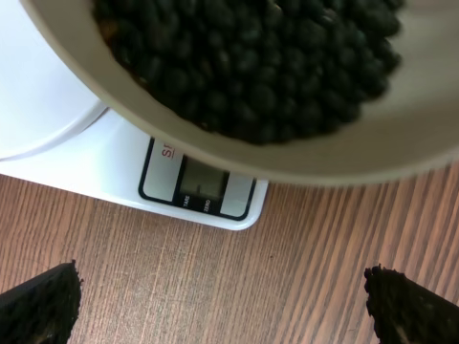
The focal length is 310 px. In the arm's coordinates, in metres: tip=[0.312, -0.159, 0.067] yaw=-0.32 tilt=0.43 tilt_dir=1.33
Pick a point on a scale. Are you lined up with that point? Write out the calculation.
Scale: pixel (18, 122)
Going straight down, the gripper lands at: (234, 229)
Gap right in the image ≈ -0.097 m
Gap up in the image ≈ 0.053 m
Image right, in the arm's axes = (cos(yaw), sin(yaw)) = (cos(-0.32), sin(-0.32)) = (0.949, -0.315)
Image up, in the arm's axes = (-sin(yaw), cos(yaw)) = (0.315, 0.949)
Move = gap right × image right + gap up × image up = -0.097 × (0.949, -0.315) + 0.053 × (0.315, 0.949) = (-0.075, 0.081) m
Target = tip + move = (0.312, -0.159) + (-0.075, 0.081) = (0.237, -0.078) m
Length of the move = √((-0.075)² + 0.081²) = 0.110 m
Lined up (within 0.02 m)? 0.110 ≥ 0.02, so no
